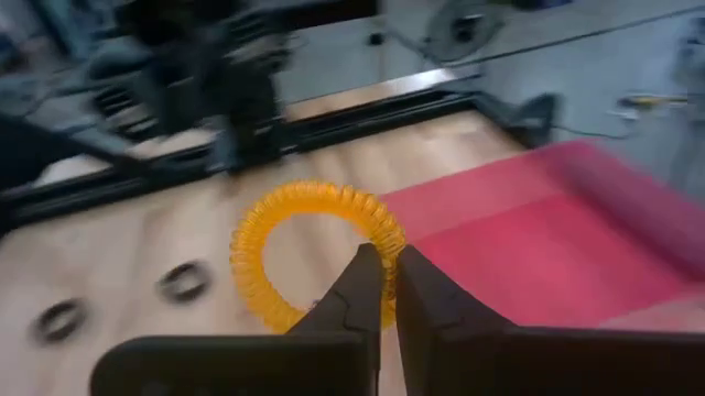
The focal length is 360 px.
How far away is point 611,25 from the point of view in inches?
116.37

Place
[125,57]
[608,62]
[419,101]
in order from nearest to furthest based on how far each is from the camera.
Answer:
[125,57] < [419,101] < [608,62]

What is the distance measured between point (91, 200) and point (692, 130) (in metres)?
2.525

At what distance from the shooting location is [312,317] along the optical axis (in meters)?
0.063

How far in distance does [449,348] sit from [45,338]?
1.479 ft

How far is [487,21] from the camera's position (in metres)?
2.410

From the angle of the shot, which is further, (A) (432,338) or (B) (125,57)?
(B) (125,57)

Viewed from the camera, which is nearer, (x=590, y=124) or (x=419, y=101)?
(x=419, y=101)

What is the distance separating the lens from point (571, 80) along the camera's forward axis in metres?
2.365

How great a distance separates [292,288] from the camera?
362 mm

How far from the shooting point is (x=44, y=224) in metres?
0.497

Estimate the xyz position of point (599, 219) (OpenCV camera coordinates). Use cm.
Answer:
(26.5, 2.0, 37.3)

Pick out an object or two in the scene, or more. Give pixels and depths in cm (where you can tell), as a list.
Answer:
- pink bin (529, 242): 36.6 cm
- ring (383, 244)
- orange spring keychain (314, 198): 11.8 cm

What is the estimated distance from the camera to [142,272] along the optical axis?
406mm

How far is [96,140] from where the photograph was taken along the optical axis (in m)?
0.480

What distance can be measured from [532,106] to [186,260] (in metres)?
0.495

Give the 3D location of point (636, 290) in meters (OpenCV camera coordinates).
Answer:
(0.255, 0.080, 0.313)

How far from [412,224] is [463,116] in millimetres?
281
